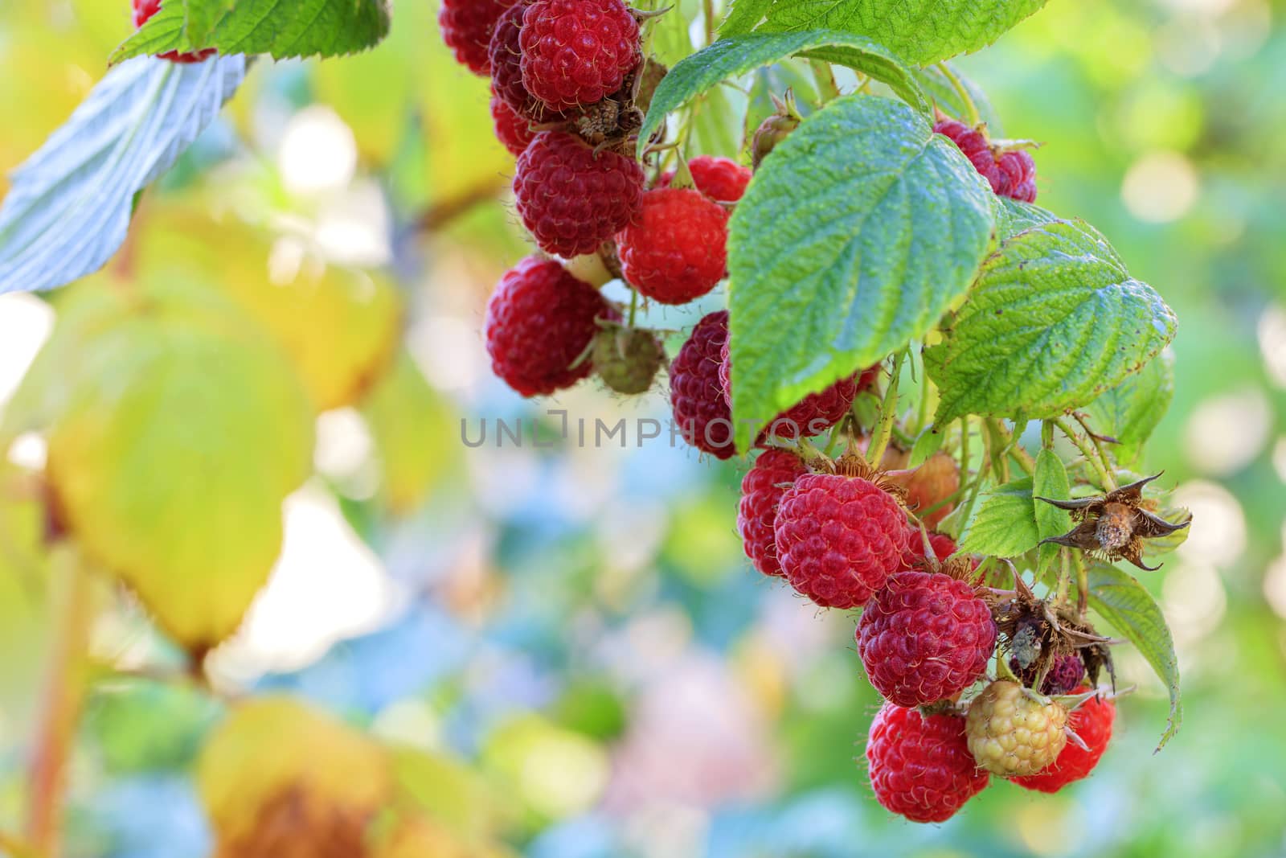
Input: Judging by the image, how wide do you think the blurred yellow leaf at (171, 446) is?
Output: Side to side, the width of the blurred yellow leaf at (171, 446) is about 5.7 centimetres.
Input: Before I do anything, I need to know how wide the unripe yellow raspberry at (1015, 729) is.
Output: From the image, the width of the unripe yellow raspberry at (1015, 729) is estimated at 1.5 centimetres.
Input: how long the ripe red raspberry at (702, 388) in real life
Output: At full length, the ripe red raspberry at (702, 388) measures close to 2.1 centimetres.
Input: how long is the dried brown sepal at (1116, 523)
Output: The length of the dried brown sepal at (1116, 523) is about 2.2 centimetres.
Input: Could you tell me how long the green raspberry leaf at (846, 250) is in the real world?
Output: The overall length of the green raspberry leaf at (846, 250) works out to 4.7 centimetres.
